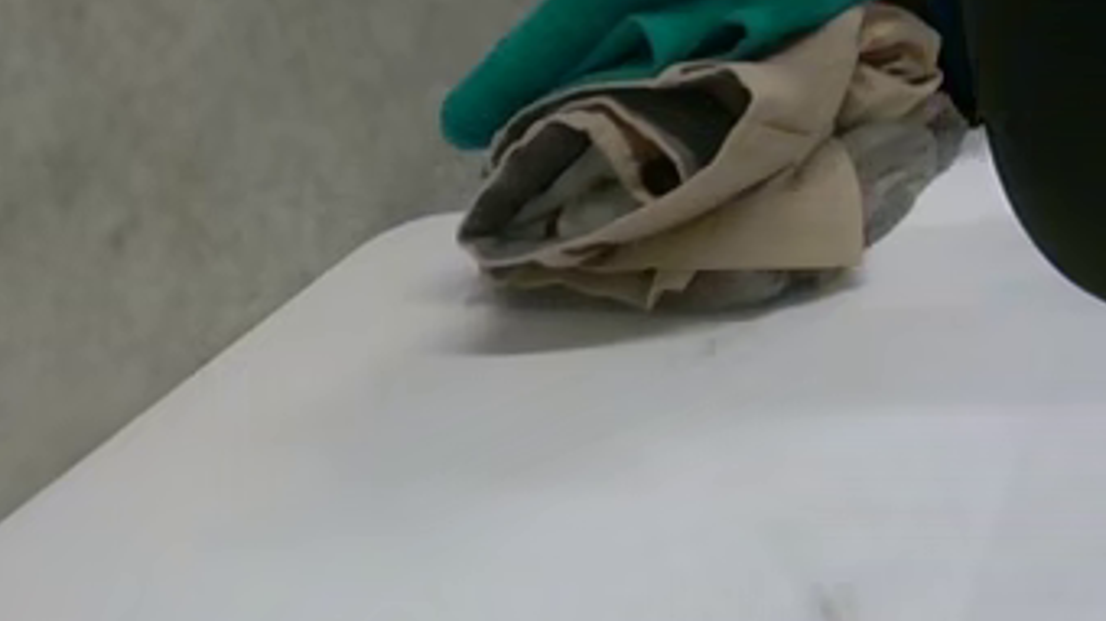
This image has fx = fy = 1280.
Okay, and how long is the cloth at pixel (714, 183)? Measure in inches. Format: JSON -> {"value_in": 10.8}
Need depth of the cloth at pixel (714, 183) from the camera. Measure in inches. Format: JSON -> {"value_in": 23.0}
